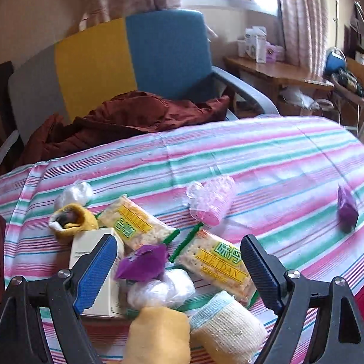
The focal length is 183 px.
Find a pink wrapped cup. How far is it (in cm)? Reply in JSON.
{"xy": [212, 201], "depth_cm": 22.5}
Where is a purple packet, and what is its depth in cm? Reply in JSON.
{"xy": [142, 262], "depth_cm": 15.7}
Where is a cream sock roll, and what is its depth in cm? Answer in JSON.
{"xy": [226, 325], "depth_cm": 11.9}
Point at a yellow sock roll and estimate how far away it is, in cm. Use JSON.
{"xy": [160, 334], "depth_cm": 10.4}
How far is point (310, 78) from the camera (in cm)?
68.6
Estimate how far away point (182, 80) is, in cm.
77.5
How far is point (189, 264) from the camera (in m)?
0.192
